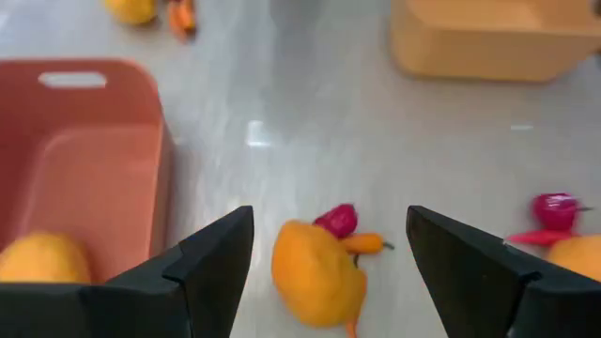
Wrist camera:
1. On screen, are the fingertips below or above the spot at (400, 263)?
above
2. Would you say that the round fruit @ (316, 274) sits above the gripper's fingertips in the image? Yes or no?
no
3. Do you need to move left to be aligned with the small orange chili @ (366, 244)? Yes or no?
no
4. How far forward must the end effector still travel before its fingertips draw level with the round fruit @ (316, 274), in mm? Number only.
61
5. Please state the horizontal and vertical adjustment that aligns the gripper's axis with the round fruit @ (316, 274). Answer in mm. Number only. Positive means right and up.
-2, -70
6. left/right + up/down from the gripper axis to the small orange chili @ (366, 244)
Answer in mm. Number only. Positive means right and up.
40, -80
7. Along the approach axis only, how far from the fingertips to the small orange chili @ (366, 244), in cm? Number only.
11.0
